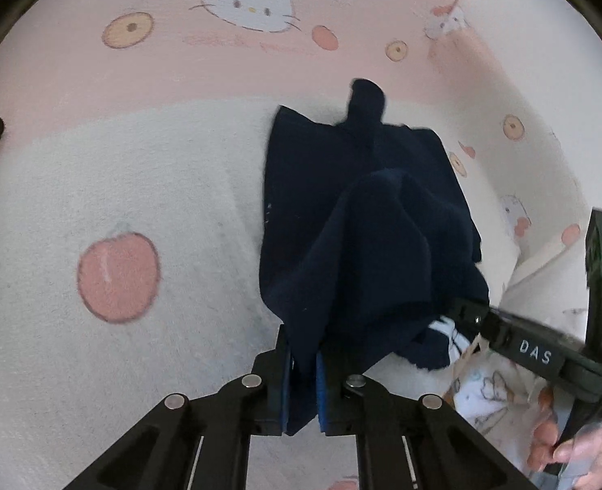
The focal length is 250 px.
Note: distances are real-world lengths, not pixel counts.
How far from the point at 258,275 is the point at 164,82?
23.0cm

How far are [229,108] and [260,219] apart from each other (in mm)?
134

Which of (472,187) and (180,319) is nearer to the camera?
(180,319)

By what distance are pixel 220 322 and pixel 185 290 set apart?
0.096 feet

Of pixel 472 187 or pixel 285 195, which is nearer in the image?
pixel 285 195

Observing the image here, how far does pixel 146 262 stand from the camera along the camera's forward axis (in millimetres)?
136

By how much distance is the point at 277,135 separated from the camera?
0.697 feet

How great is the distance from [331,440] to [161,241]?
0.181 meters

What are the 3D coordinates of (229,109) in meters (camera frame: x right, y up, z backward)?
(-0.072, 0.138, -0.219)

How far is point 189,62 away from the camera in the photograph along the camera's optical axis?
216 mm

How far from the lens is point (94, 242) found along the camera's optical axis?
0.403ft

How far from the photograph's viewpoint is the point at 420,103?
44.8 cm

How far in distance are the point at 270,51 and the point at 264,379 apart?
1.300 ft

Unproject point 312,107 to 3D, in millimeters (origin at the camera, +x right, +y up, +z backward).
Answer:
(14, 170, -273)

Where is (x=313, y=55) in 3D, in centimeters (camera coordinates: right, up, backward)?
(2.0, 31.7, -32.8)

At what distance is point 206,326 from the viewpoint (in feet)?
0.458

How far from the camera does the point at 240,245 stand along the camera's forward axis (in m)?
0.169

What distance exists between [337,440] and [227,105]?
1.030 feet

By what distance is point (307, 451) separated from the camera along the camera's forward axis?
0.129m

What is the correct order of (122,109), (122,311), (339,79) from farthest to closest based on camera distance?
(339,79) > (122,109) > (122,311)

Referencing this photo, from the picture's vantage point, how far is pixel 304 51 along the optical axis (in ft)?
1.053

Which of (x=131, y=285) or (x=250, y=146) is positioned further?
(x=250, y=146)

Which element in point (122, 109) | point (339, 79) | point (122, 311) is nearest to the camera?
point (122, 311)
